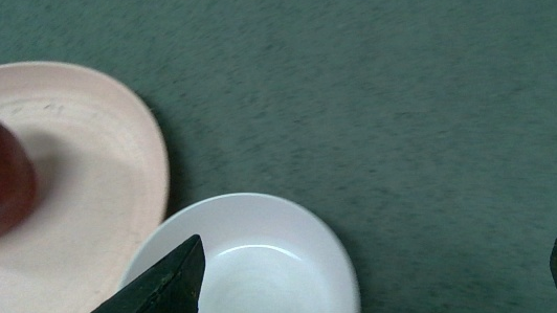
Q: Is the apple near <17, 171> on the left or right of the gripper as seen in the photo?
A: left
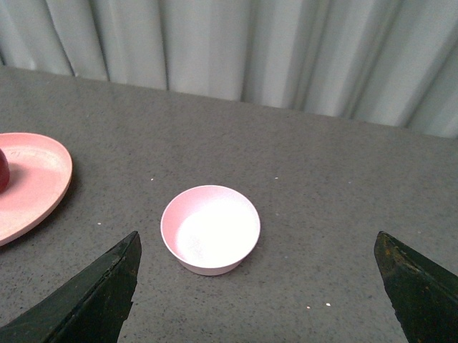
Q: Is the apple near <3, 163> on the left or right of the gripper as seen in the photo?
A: left
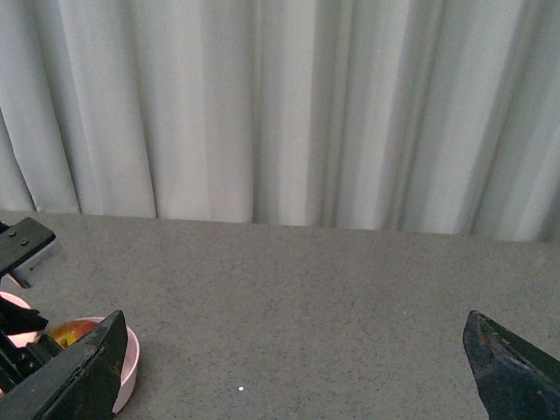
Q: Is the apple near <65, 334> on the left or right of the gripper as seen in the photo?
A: left
